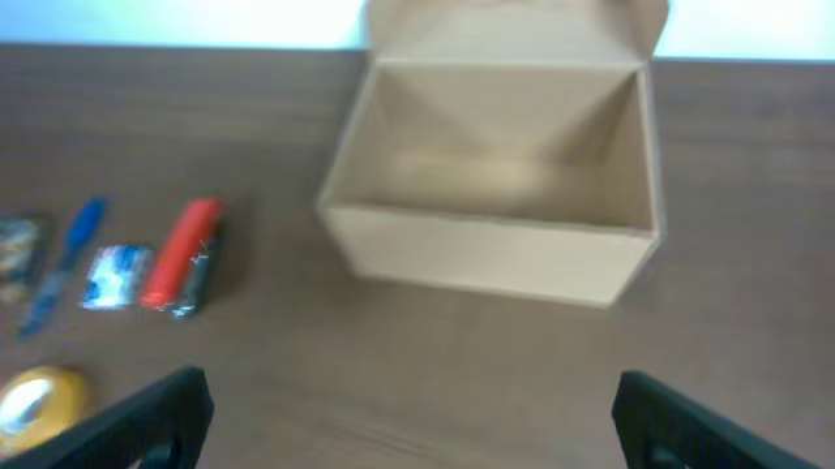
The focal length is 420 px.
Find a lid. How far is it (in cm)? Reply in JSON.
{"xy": [485, 31], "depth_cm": 32.3}
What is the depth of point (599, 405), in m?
0.27
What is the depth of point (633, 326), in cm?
29.5
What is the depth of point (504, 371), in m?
0.29
